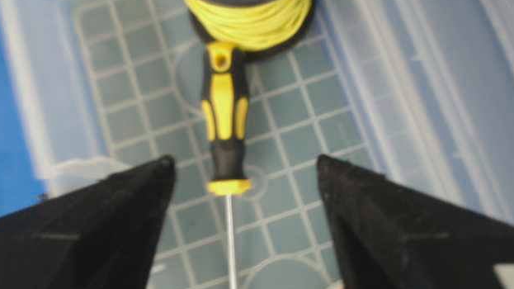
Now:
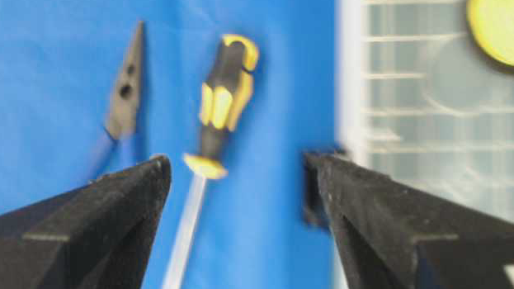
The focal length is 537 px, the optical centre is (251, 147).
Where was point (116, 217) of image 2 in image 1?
on the gripper
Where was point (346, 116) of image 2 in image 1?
hidden
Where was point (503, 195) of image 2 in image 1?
[302, 217]
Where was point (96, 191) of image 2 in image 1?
on the gripper
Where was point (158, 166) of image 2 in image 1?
on the gripper
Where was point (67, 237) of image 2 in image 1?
on the gripper
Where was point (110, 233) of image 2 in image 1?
on the gripper
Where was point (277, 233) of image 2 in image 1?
out of view
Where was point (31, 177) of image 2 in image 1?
out of view
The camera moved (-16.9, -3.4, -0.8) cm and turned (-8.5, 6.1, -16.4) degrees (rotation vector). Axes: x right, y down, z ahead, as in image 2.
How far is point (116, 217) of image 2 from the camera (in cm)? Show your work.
In image 1: it moves with the camera, so can't triangulate
Depth: about 10.9 cm
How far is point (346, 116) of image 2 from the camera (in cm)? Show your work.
In image 1: hidden, so can't triangulate
Depth: about 34.2 cm
